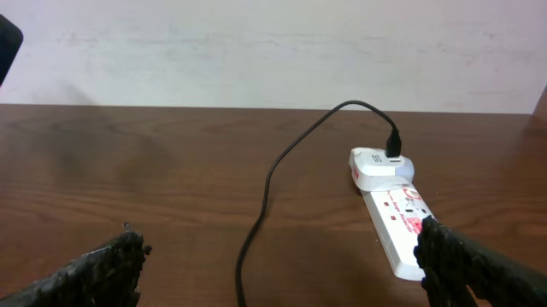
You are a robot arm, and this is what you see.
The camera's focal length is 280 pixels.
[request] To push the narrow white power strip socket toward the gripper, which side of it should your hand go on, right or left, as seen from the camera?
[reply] Right
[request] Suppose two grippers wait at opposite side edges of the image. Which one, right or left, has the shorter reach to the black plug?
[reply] Right
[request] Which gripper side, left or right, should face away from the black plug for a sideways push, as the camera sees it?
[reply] Left
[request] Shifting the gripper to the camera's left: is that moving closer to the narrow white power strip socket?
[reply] No
